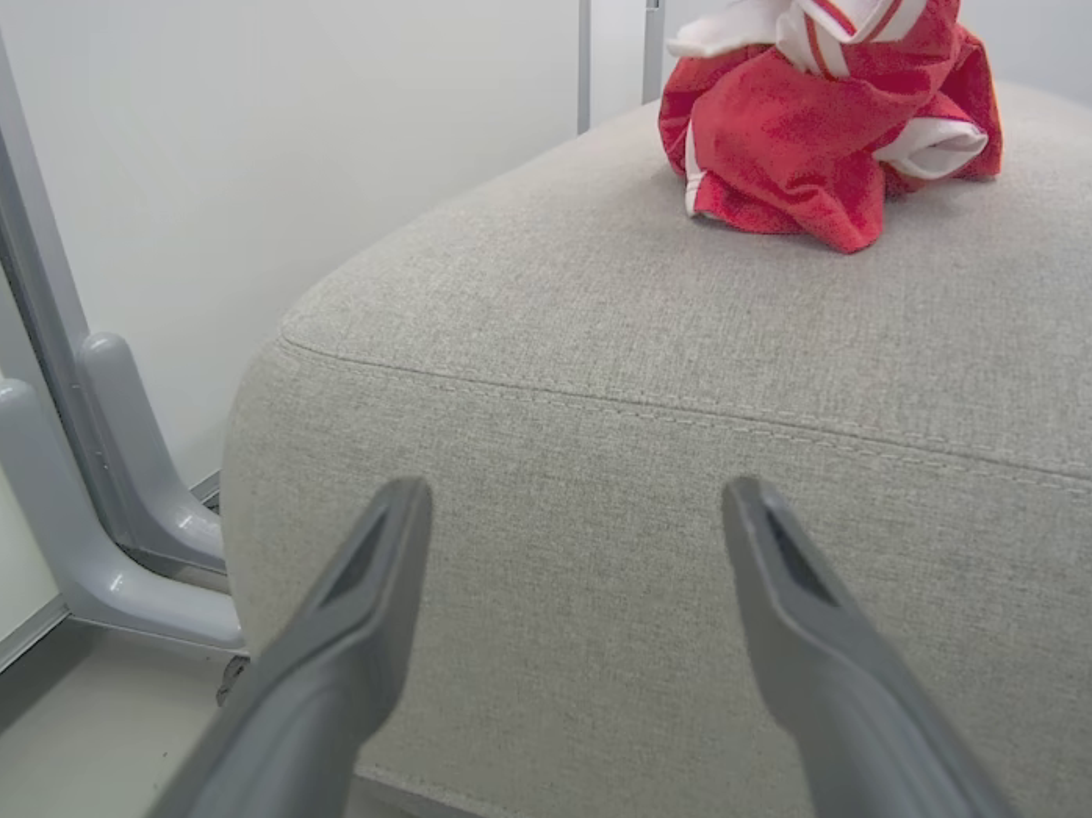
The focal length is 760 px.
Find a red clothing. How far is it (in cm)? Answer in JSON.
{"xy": [837, 108], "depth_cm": 30.5}
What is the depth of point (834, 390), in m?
0.26
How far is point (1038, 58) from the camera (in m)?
1.11
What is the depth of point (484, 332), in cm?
30.3
